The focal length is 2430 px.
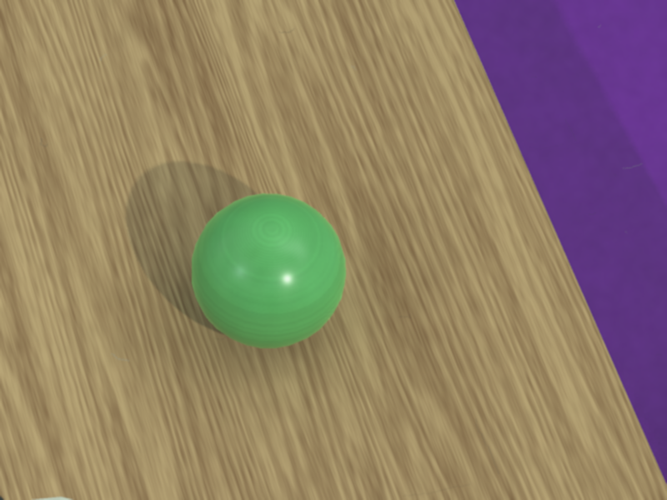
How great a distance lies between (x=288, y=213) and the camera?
87.1 centimetres

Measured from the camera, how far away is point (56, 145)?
947 millimetres

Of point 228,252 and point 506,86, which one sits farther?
point 506,86

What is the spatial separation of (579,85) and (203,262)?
3.398 feet

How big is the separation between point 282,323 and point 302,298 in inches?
0.47

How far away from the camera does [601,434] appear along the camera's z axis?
89.4 centimetres

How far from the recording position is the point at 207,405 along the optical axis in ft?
2.918

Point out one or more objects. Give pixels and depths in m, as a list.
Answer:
- ball (268,271): 0.860 m

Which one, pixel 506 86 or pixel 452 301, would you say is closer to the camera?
pixel 452 301

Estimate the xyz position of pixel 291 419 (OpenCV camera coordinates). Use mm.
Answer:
(-15, 62, 889)

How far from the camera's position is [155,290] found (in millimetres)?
915

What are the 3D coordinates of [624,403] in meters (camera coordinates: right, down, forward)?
(0.108, 0.057, 0.901)

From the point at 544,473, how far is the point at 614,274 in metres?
0.909

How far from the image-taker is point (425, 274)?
926mm

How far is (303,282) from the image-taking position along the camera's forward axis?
34.01 inches

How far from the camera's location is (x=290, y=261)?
0.862 metres

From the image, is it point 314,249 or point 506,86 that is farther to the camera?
point 506,86

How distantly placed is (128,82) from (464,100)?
0.441ft
